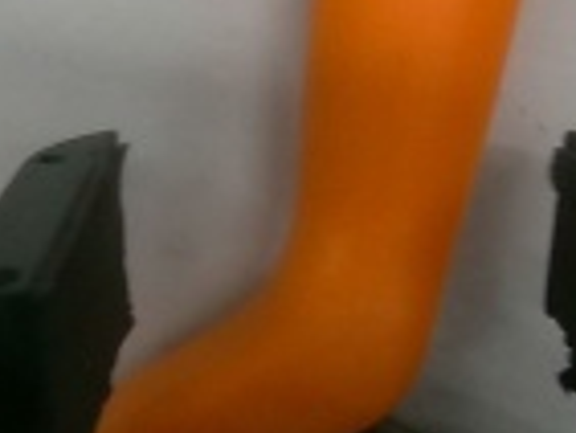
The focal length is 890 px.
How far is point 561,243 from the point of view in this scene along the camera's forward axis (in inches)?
3.59

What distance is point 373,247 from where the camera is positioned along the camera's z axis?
103 millimetres

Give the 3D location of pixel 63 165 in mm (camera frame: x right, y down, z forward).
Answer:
(-22, -5, 87)

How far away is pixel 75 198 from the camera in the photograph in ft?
0.262

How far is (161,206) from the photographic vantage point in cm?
11.3

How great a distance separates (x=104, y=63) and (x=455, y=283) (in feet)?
0.174

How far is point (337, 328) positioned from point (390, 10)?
0.117 feet

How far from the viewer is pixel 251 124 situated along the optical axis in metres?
0.112

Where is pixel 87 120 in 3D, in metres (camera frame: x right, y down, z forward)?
(-0.025, -0.012, 0.111)

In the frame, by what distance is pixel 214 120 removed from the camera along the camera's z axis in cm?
11.1

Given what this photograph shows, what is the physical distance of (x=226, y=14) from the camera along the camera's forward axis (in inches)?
4.30

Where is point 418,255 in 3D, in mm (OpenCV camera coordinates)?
(15, 4, 103)

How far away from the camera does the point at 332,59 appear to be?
10.0 cm

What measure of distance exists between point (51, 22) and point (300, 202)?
1.51 inches

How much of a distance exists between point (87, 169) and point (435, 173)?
4.0cm

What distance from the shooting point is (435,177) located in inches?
3.99
